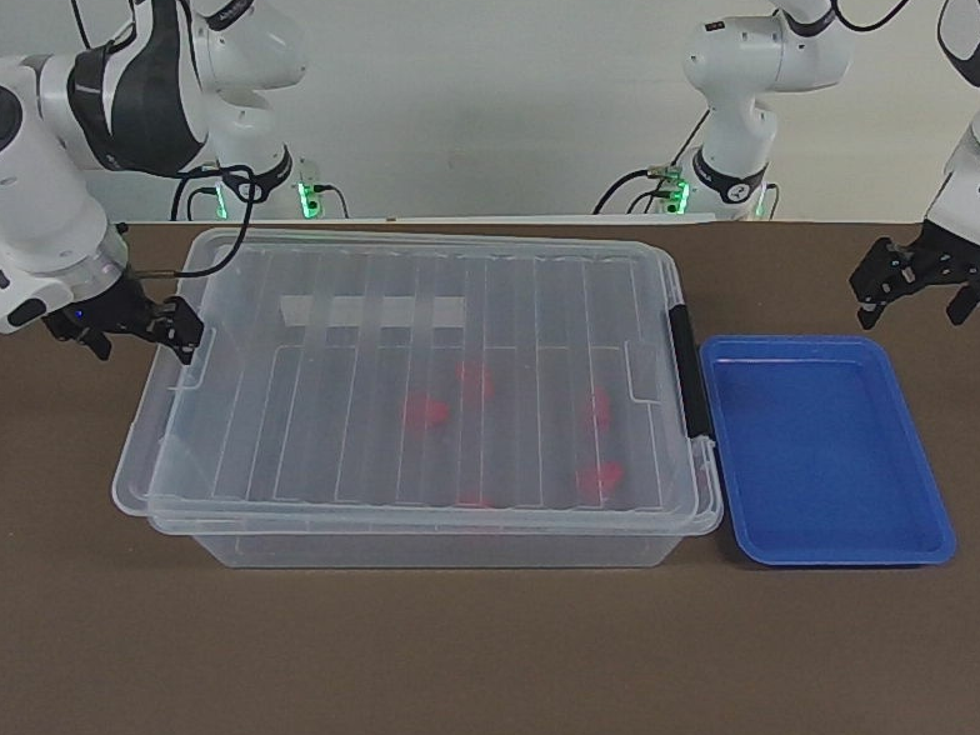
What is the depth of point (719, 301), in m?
1.155
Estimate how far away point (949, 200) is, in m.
0.576
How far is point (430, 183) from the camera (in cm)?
198.1
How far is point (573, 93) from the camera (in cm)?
177.6
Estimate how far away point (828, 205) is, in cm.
209.5
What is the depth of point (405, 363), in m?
0.864
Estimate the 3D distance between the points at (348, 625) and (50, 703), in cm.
31.6
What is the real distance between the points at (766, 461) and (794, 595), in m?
0.174
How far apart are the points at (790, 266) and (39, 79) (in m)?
1.013
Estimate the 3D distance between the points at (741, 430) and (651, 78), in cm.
105.4
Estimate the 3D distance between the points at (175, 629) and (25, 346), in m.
0.495
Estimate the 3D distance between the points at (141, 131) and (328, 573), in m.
0.522
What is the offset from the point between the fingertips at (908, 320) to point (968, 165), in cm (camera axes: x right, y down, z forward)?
-4.9, -10.6, -17.6
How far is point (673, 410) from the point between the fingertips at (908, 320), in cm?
25.0
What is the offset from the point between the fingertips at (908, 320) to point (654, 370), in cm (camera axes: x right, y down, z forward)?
-22.7, 4.9, 11.7
